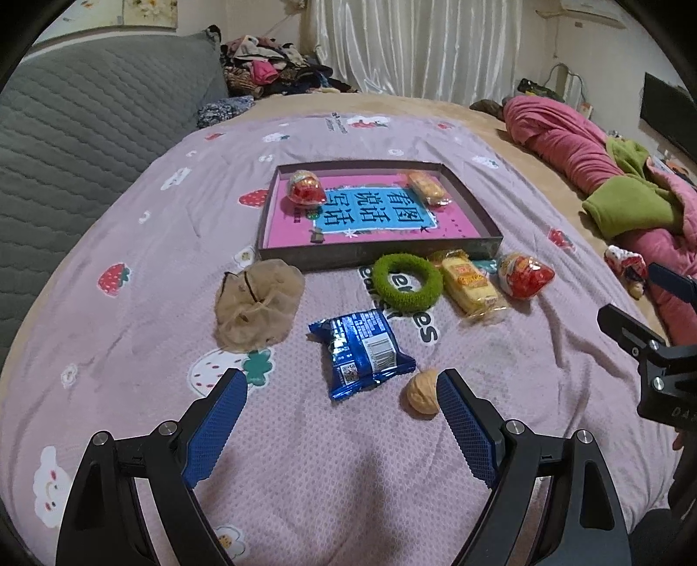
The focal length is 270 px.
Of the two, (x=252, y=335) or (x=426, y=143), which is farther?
(x=426, y=143)

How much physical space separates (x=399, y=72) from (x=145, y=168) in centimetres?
232.1

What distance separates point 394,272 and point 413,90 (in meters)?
2.599

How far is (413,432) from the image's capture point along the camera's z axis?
17.6 centimetres

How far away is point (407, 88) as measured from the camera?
74.64 inches

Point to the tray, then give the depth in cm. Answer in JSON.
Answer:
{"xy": [377, 251], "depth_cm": 29.3}

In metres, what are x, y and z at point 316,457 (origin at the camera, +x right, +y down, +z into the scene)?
(-0.019, 0.112, 0.166)

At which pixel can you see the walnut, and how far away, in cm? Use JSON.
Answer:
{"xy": [421, 394], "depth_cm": 17.8}

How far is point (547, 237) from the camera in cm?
34.1

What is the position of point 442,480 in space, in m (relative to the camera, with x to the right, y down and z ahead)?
(0.069, 0.127, 0.148)

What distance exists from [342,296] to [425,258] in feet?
0.359

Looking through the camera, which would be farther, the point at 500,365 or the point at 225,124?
the point at 225,124

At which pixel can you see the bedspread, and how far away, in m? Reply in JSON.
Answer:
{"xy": [131, 331], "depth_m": 0.226}

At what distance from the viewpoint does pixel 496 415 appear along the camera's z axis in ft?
0.247

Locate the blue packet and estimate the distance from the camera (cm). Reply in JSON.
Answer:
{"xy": [360, 353], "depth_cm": 20.3}

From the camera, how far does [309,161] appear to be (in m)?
0.464

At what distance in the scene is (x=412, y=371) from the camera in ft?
0.692

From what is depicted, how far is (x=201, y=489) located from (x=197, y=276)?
0.746ft

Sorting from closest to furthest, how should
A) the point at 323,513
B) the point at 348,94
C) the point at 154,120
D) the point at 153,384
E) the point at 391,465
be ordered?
the point at 323,513 < the point at 391,465 < the point at 153,384 < the point at 154,120 < the point at 348,94

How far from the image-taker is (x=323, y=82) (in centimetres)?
146.7

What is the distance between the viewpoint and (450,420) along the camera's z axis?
97 millimetres
